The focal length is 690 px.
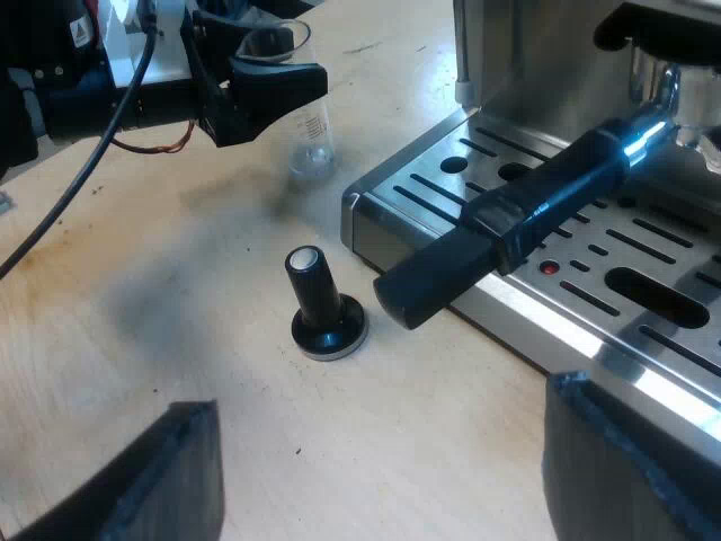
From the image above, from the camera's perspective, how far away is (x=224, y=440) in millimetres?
421

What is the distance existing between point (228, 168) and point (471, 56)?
0.261 meters

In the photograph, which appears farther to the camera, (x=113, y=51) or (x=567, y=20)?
(x=113, y=51)

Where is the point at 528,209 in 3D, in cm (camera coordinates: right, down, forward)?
(6.2, -2.9, 27.1)

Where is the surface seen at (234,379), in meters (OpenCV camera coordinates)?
(-0.090, 0.063, 0.454)

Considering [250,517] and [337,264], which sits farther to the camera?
[337,264]

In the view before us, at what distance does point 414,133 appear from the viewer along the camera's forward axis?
1.995ft

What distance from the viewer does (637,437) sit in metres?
0.093

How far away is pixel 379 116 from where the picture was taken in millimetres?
637

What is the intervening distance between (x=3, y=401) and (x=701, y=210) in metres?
0.468

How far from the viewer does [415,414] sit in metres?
0.409

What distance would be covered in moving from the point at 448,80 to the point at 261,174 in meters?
0.201

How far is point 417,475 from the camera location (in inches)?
15.03

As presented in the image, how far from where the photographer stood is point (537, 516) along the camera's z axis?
0.354 meters

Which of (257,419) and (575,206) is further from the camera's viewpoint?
(257,419)

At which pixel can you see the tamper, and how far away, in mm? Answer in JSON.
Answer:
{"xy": [325, 304], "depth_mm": 432}

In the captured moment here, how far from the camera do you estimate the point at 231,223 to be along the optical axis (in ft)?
1.865

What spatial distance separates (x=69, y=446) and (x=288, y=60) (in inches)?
12.10
